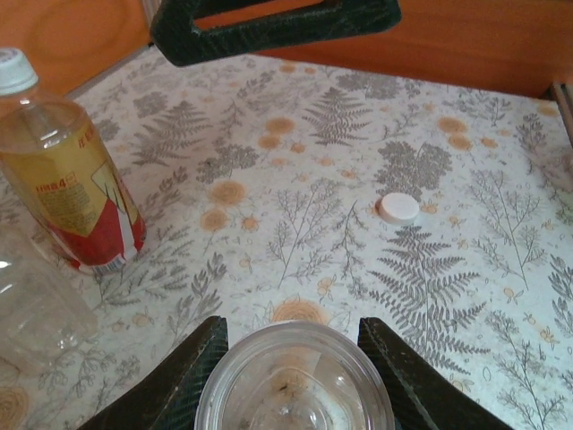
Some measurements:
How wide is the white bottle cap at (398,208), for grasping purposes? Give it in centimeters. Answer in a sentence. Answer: The width of the white bottle cap at (398,208) is 4.2 cm.
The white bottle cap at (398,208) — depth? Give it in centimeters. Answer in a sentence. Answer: In camera coordinates, the white bottle cap at (398,208) has a depth of 36.0 cm.
